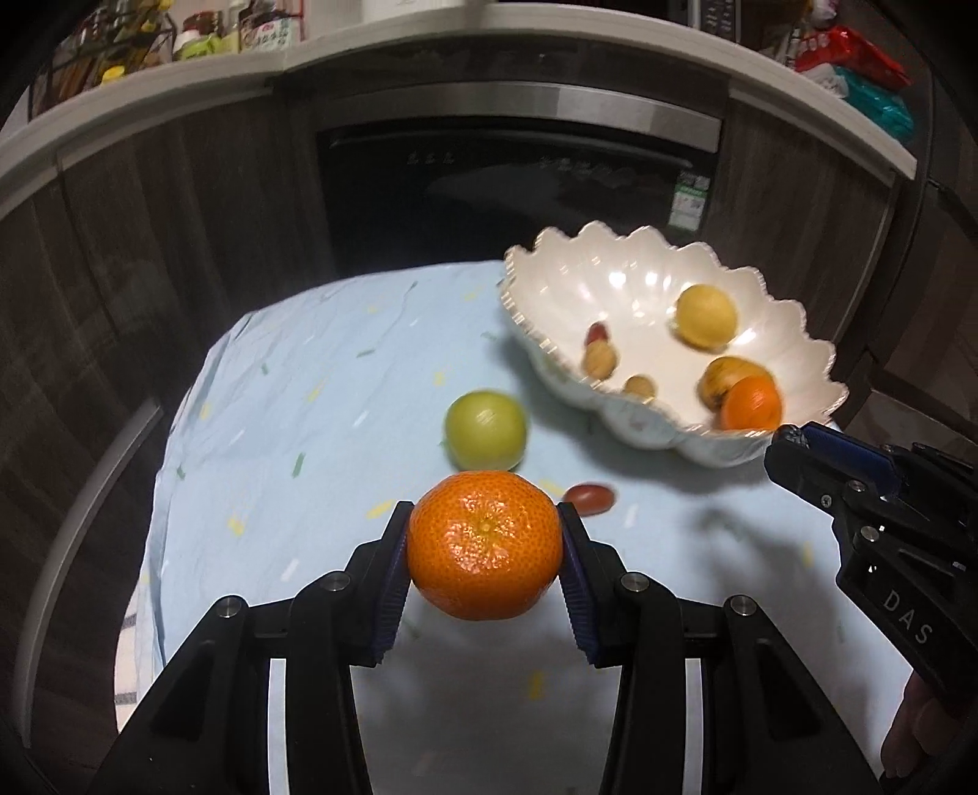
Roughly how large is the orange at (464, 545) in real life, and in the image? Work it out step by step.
Real size ≈ 4.2 cm
Opposite edges: (406, 545), (562, 545)
Size in the image = 562 - 406 = 156 px
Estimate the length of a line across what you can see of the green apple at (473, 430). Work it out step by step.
Real size ≈ 4.5 cm
Opposite edges: (444, 430), (527, 430)
Size in the image = 527 - 444 = 83 px
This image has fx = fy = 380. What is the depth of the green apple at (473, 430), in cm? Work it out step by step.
Distance from the camera = focal length * real size / size in the image = 380 * 4.5 / 83 = 20.6 cm
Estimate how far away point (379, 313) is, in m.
0.336
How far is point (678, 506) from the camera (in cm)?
20.4
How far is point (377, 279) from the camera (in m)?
0.383
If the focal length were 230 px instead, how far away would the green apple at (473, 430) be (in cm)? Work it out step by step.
Distance from the camera = focal length * real size / size in the image = 230 * 4.5 / 83 = 12.5 cm
